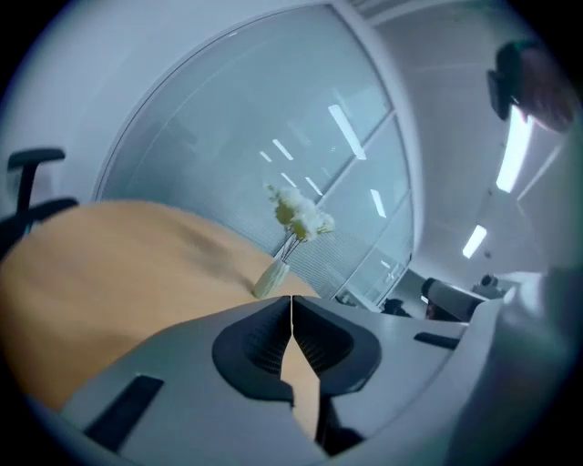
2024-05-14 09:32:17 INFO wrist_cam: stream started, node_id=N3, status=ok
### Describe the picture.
A wide-angle view over a gripper's dark jaws shows a tan table with a pale vase of white and yellow flowers, in front of a large glass panel in a room with ceiling lights.

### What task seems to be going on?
Possibly reaching toward a flower vase

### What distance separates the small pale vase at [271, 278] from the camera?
35.0 cm

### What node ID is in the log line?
The node ID is N3.

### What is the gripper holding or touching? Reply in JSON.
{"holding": null, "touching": null}

